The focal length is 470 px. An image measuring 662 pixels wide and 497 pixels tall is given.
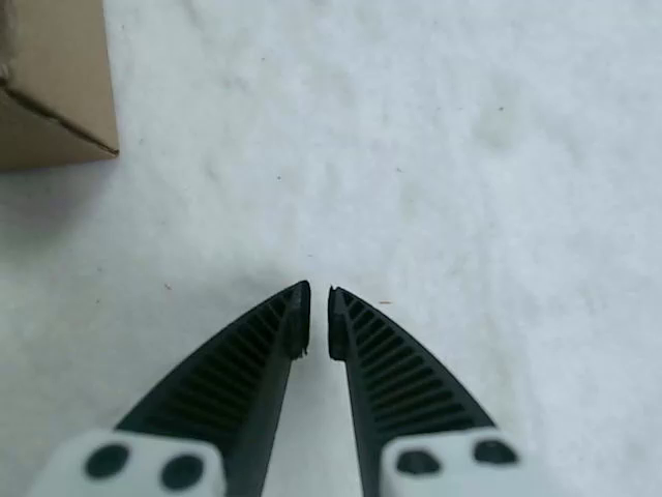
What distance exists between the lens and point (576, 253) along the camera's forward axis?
0.594ft

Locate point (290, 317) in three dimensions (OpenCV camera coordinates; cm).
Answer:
(-1.3, 1.8, 12.1)

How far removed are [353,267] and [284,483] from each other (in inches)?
3.11

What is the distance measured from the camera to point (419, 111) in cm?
18.2

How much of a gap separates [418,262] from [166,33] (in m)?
0.128

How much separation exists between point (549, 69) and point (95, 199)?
0.594 ft

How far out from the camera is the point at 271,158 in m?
0.175

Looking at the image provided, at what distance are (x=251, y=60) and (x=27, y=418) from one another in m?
0.150

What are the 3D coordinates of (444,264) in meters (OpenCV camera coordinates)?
(0.040, 0.006, 0.177)

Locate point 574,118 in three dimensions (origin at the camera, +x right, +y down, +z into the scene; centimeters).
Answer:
(9.4, -5.2, 18.7)

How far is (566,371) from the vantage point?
6.88 inches

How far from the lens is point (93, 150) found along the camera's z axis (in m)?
0.153

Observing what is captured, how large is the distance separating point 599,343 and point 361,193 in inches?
4.20

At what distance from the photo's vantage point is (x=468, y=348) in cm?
17.4

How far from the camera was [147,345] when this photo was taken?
163 millimetres

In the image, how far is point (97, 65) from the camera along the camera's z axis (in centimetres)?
15.7

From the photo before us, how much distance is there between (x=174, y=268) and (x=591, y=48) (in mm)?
185

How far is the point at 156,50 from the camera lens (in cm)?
17.6
